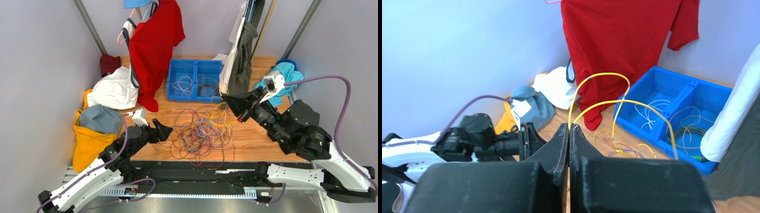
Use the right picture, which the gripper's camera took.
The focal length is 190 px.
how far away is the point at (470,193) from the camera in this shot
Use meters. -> approximately 0.031 m
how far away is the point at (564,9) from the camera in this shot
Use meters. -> approximately 0.486 m
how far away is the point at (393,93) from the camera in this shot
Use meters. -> approximately 0.604 m
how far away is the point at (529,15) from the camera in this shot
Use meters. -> approximately 0.797 m
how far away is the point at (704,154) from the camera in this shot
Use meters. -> approximately 0.363 m
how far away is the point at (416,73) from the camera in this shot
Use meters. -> approximately 0.625 m
